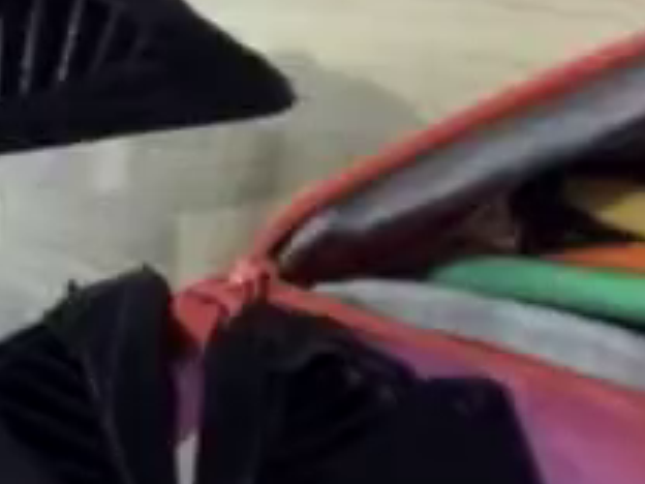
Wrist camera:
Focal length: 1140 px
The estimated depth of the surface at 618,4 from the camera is 29.2 centimetres.
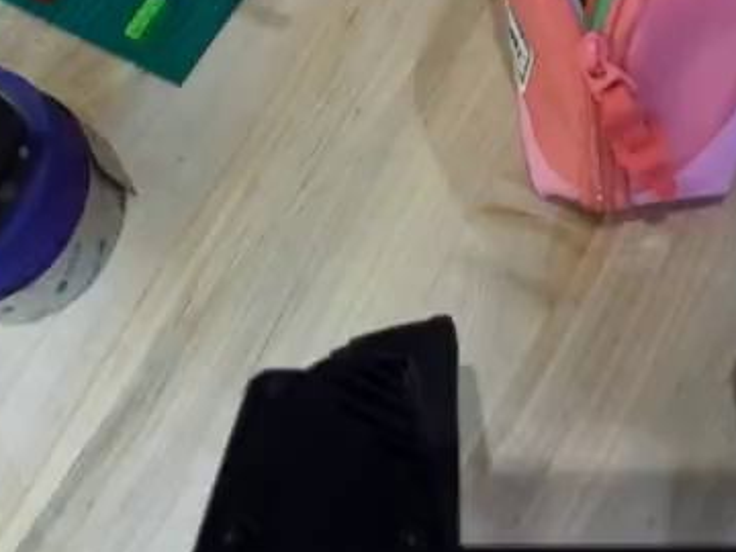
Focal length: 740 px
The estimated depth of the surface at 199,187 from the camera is 33.9 centimetres.
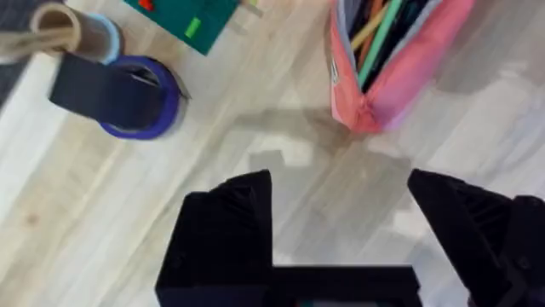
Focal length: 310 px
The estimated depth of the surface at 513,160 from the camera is 34.5 centimetres.
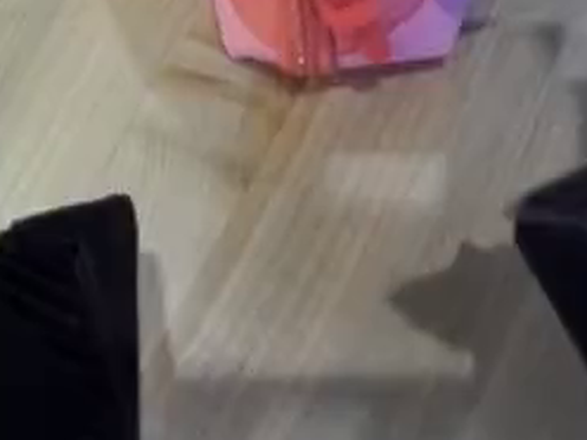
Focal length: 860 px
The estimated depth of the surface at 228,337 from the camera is 27.9 centimetres.
